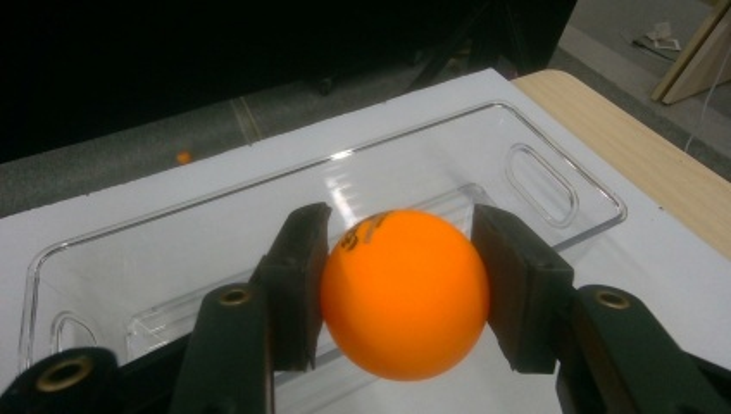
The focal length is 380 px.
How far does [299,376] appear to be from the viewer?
0.650 feet

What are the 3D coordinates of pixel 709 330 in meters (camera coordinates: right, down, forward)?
(0.197, 0.071, 0.213)

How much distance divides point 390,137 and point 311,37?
1.152 m

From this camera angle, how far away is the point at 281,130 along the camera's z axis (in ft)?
4.281

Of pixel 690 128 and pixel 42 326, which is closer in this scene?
pixel 42 326

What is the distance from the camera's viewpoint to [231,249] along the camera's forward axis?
0.218m

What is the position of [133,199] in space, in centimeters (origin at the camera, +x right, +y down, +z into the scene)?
(-17.2, -0.6, 27.7)

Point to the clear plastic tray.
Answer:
(552, 176)

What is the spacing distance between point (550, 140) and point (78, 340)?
0.256 m

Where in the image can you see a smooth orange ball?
(406, 292)

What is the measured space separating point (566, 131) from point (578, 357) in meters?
0.302

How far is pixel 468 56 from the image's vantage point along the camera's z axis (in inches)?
56.51

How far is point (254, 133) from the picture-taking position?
129.2 centimetres

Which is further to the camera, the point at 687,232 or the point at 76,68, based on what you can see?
the point at 76,68

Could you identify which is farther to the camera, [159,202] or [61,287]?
[159,202]

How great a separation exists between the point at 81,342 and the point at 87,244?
0.046 m

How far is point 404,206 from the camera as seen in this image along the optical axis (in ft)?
0.876

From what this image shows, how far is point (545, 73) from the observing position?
1.336 ft

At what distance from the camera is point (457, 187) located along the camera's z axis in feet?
0.906
